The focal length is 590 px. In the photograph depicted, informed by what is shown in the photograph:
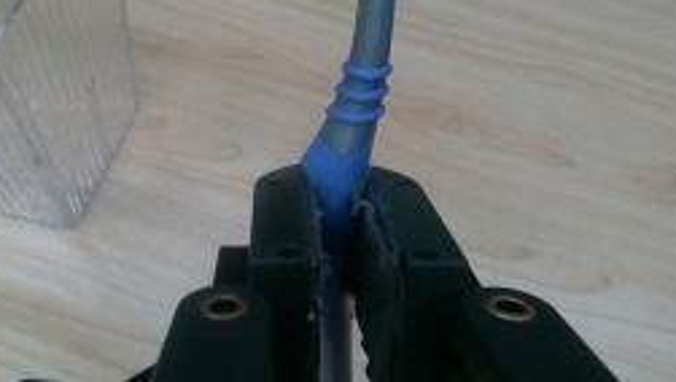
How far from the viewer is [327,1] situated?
1.128 ft

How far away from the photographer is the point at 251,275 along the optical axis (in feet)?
0.251

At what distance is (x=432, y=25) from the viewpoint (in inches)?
13.41

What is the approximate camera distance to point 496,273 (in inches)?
9.95

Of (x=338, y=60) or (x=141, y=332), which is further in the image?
(x=338, y=60)

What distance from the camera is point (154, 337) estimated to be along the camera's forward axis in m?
0.216

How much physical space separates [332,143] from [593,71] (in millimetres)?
280

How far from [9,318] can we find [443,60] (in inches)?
9.67

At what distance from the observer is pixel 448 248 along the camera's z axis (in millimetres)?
81

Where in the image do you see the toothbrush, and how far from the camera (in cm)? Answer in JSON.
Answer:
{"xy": [356, 87], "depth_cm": 9.3}

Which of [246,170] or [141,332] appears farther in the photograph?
[246,170]

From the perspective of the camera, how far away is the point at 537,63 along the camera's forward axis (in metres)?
0.332

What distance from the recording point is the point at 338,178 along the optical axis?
0.098 m

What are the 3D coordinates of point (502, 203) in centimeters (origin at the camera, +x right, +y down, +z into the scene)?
(7.3, 0.5, 27.4)

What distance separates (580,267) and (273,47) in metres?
0.185

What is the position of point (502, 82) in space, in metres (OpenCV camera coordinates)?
(0.086, -0.058, 0.321)

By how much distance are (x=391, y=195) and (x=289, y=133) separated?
0.192 metres

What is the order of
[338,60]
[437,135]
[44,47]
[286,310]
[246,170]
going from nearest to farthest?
1. [286,310]
2. [44,47]
3. [246,170]
4. [437,135]
5. [338,60]
